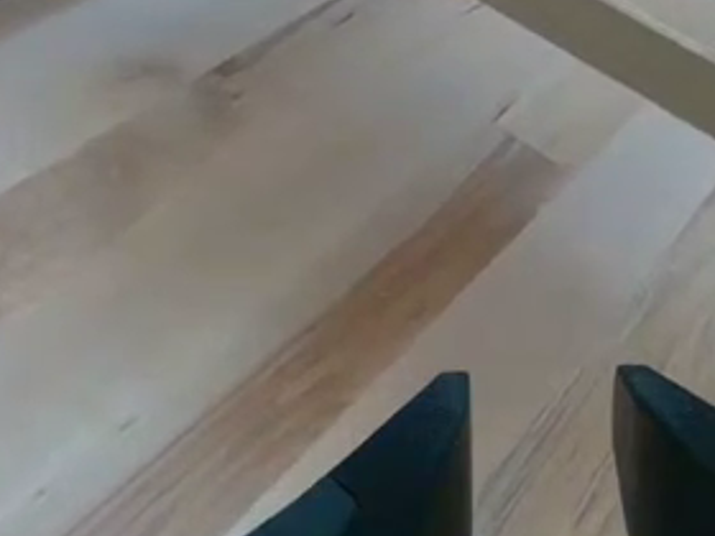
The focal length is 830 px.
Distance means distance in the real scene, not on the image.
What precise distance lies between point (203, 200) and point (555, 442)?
139 millimetres

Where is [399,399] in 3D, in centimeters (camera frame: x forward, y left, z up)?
(24.3, -1.3, -3.9)

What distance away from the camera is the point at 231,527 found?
21.8 centimetres

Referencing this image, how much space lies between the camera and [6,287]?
25.7cm

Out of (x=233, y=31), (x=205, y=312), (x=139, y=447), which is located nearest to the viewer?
(x=139, y=447)

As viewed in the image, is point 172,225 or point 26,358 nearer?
point 26,358

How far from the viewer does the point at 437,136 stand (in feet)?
1.024

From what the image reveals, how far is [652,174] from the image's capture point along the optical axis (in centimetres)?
31.0

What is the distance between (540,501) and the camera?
0.746 ft

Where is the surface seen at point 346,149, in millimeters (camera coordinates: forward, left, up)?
(304, 3, 43)

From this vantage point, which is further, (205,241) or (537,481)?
(205,241)

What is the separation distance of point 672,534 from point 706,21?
79 mm

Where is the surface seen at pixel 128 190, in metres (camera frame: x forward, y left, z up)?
(0.284, 0.074, 0.026)

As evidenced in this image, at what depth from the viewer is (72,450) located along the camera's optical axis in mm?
228

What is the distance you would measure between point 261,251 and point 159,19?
0.404 ft

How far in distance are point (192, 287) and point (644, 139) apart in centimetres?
18.5

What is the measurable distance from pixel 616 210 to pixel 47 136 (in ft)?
0.660

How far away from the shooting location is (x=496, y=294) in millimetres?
270

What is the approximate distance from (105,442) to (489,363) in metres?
0.111

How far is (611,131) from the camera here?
0.324 meters

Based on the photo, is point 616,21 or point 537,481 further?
point 537,481

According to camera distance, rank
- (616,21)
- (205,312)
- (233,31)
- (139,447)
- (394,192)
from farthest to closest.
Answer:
(233,31) → (394,192) → (205,312) → (139,447) → (616,21)

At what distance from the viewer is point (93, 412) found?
9.27 inches
